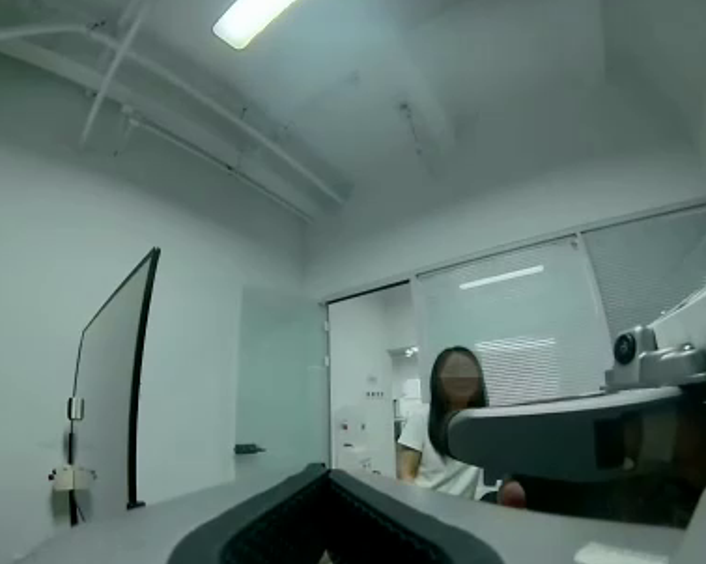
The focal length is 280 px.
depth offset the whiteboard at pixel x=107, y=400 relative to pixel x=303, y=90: -1.58 m
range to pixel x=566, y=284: 1.77 m
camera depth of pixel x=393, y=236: 2.70 m
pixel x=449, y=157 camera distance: 2.63 m
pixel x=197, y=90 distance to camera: 1.76 m
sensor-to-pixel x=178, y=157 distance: 2.16 m
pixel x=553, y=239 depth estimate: 1.91 m
